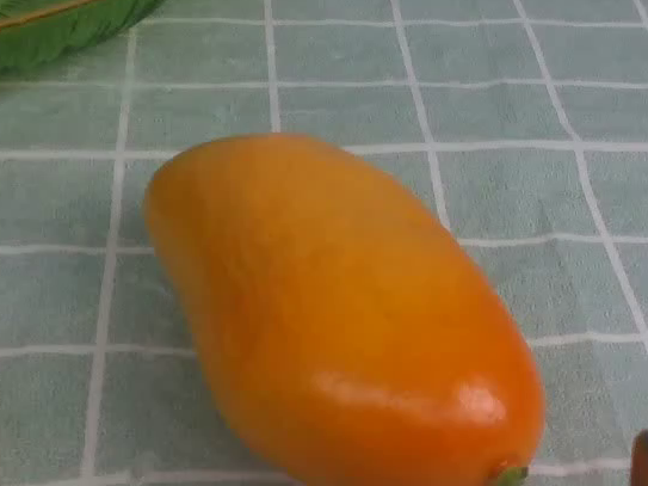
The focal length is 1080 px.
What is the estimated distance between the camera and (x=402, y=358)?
0.676ft

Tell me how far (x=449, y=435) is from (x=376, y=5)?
0.241 m

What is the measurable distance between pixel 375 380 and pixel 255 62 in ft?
0.642

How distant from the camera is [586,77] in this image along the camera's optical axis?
37.6cm

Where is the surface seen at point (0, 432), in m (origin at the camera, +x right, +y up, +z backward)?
(-0.075, -0.044, -0.256)

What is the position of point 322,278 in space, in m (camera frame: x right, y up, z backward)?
(0.000, -0.007, -0.218)

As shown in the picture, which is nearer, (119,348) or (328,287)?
(328,287)

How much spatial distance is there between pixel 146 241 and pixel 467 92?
12.7 centimetres

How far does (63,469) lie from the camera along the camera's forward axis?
9.80 inches

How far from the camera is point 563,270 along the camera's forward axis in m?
0.304

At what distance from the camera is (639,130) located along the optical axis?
35.4 centimetres

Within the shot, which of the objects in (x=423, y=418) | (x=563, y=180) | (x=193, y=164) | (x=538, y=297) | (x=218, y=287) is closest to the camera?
(x=423, y=418)

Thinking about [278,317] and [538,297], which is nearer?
[278,317]

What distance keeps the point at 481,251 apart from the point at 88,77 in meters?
0.146

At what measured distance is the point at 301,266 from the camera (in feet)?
0.726

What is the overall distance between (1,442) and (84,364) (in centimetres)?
2.8

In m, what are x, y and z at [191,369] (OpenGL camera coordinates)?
(-0.033, -0.032, -0.272)

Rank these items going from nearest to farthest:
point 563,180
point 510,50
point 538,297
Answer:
point 538,297 < point 563,180 < point 510,50

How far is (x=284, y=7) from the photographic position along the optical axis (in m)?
0.402

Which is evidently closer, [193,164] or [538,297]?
[193,164]

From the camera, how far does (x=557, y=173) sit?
33.6cm

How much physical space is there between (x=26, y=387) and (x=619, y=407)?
14.6 centimetres

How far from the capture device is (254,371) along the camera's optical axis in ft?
0.705
